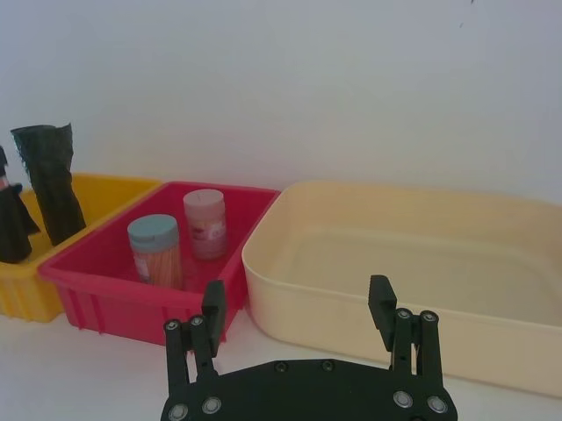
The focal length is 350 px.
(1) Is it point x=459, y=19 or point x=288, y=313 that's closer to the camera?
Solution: Point x=288, y=313.
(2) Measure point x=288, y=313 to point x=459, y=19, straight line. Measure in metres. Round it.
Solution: Approximately 0.37 meters.
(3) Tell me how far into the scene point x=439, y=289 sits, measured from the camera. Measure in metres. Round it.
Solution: Approximately 0.38 meters.
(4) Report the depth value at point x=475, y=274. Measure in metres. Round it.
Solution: Approximately 0.40 meters.
